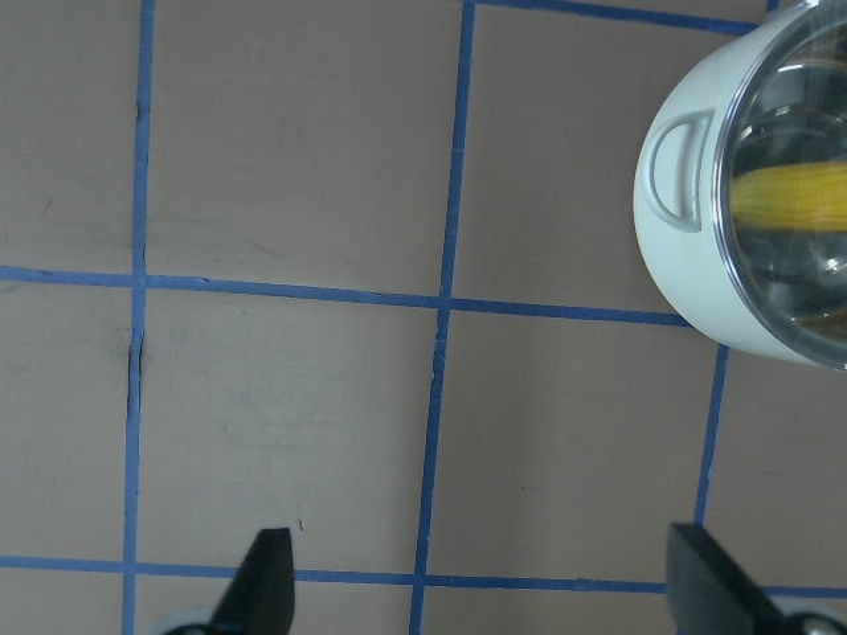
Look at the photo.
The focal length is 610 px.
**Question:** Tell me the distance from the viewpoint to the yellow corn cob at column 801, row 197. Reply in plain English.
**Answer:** 41.8 centimetres from the camera.

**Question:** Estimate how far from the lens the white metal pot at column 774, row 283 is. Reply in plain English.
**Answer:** Somewhere near 46.7 centimetres.

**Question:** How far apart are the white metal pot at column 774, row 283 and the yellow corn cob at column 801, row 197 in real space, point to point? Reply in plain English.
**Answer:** Estimated: 7.5 centimetres.

